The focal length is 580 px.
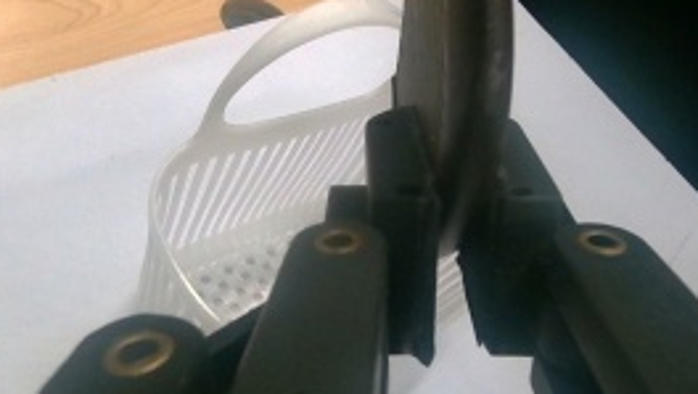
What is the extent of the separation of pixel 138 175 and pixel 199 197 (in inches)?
2.87

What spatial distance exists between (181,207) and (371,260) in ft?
0.516

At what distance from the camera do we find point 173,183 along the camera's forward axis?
200 millimetres

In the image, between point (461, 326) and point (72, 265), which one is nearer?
point (72, 265)

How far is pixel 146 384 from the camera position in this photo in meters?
0.060

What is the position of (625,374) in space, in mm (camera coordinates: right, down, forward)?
(29, 19, 58)

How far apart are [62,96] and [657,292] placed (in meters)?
0.288

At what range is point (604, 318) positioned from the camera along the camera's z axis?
0.064 meters

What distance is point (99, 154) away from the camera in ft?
0.916

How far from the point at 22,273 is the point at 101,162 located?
2.46 inches

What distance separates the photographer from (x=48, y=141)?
27.3 cm

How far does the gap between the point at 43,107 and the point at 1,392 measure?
5.19 inches

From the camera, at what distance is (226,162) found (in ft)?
0.688

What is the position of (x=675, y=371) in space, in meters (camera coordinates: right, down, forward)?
(0.033, 0.018, 0.055)

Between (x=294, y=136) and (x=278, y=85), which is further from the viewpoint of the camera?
(x=278, y=85)

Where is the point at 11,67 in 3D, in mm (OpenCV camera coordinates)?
(-169, -65, 306)

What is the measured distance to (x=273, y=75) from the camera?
0.347 meters

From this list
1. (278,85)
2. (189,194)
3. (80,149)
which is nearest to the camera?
(189,194)

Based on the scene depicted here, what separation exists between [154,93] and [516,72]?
0.933 feet

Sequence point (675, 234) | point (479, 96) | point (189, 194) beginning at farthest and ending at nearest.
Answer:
point (675, 234)
point (189, 194)
point (479, 96)

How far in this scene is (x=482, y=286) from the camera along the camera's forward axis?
89 mm

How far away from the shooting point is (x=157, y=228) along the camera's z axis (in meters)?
0.183

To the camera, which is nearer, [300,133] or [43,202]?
[300,133]
